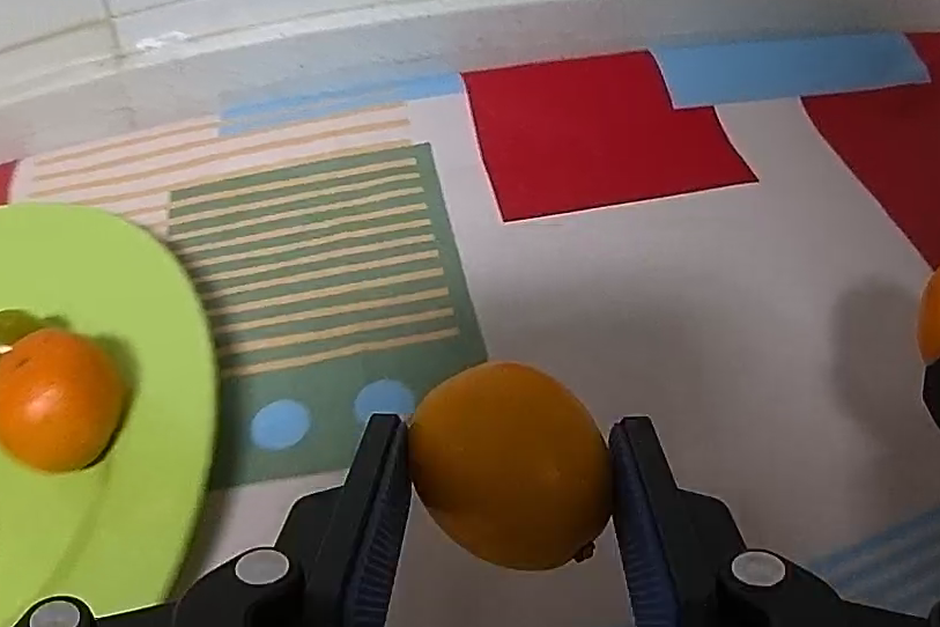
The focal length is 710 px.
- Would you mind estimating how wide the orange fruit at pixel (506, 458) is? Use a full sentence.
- Width-wise, the orange fruit at pixel (506, 458) comes in at 0.031 m.
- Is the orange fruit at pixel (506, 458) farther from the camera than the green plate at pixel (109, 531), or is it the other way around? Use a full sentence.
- Depth comparison of the orange fruit at pixel (506, 458) and the green plate at pixel (109, 531): the farther is the green plate.
